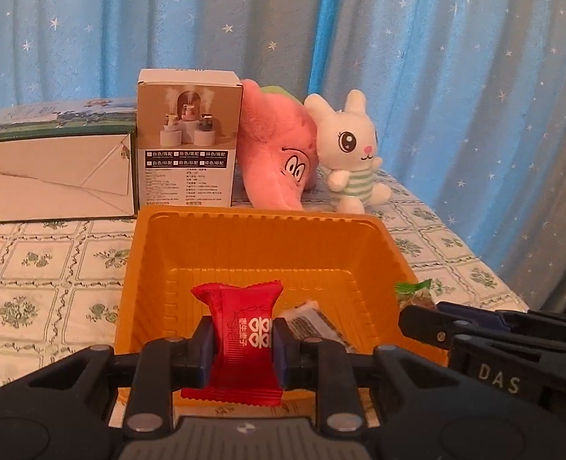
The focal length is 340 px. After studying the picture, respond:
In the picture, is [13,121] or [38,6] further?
[38,6]

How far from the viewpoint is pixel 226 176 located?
0.466 m

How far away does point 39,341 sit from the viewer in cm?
24.6

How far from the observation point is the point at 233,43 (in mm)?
614

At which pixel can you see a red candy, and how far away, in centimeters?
(243, 341), 13.6 centimeters

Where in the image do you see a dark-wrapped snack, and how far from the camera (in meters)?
[307,321], 0.312 meters

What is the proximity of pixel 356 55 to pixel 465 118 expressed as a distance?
355mm

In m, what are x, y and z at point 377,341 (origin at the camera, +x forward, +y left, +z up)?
(0.334, -0.100, -0.115)

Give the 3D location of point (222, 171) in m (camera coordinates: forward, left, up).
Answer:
(0.461, 0.082, 0.081)

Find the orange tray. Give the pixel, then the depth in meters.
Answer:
(268, 223), 0.365 meters

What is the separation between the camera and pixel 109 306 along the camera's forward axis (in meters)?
0.303

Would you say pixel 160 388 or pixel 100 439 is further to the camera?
pixel 160 388

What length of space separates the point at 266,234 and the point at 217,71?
0.828ft

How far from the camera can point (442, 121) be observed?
0.747 metres

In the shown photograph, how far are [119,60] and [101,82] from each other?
6.7cm

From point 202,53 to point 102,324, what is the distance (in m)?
0.575

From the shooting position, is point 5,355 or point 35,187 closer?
point 5,355

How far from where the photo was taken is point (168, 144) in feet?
1.360

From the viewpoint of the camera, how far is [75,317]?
0.920ft

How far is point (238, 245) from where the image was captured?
36.8cm

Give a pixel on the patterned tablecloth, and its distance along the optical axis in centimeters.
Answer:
(3, 273), 29.4 centimeters
